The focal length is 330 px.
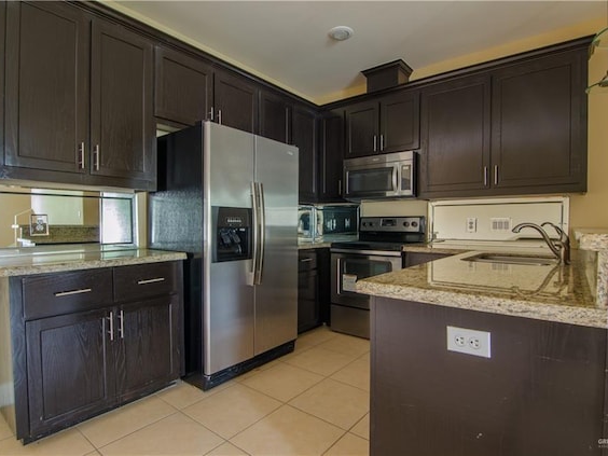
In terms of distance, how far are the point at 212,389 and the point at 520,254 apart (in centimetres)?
210

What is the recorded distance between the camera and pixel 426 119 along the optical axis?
3009 mm

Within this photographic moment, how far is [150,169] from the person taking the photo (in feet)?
7.66

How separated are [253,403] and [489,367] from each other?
1539mm

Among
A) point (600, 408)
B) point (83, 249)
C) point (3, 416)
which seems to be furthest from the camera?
point (83, 249)

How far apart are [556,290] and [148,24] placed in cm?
284

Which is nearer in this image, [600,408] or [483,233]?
[600,408]

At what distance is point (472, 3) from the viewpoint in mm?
2286

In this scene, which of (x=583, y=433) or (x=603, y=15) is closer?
(x=583, y=433)

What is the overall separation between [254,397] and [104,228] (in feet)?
5.14

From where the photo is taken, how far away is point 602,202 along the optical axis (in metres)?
2.47

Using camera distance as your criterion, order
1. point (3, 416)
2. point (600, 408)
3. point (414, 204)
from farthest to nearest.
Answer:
point (414, 204), point (3, 416), point (600, 408)

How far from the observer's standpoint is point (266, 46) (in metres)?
2.91

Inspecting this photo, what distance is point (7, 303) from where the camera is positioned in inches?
64.1

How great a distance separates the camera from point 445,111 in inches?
115

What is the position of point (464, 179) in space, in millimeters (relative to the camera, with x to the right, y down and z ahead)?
(1382, -418, 2830)

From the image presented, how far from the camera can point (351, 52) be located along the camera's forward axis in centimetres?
295

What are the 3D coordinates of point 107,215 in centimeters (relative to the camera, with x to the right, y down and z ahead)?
(-140, -9, 243)

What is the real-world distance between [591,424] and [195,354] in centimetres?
204

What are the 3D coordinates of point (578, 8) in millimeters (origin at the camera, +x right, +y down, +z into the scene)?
(1967, -1576, 2326)

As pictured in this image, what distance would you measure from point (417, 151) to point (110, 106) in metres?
2.46

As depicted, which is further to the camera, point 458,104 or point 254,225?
point 458,104

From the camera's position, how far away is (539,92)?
250cm
